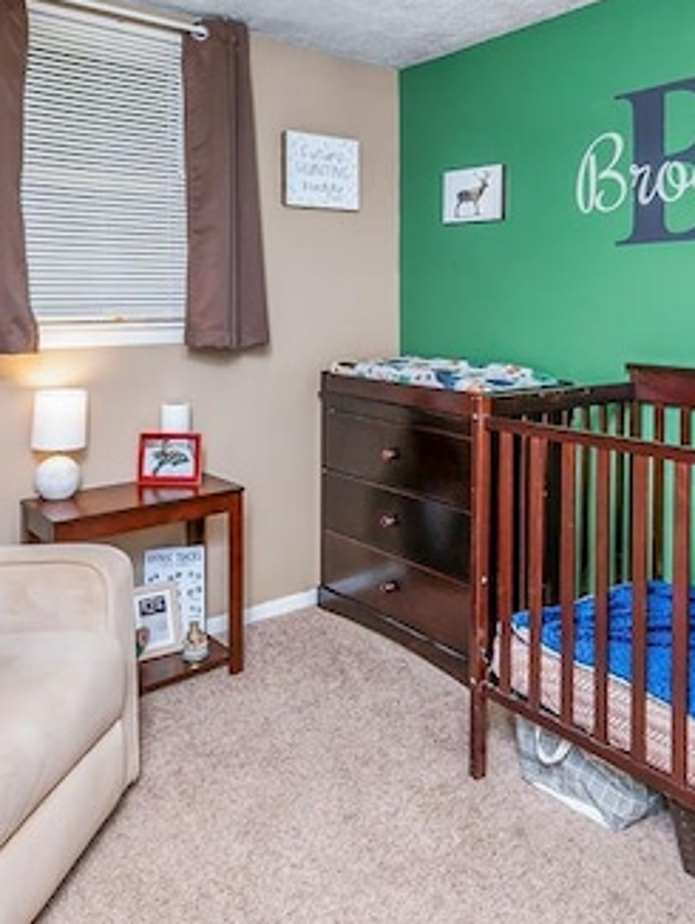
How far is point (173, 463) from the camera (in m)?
2.91
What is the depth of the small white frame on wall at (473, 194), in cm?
327.0
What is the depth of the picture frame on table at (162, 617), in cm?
295.7
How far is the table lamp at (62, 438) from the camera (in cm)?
264.8
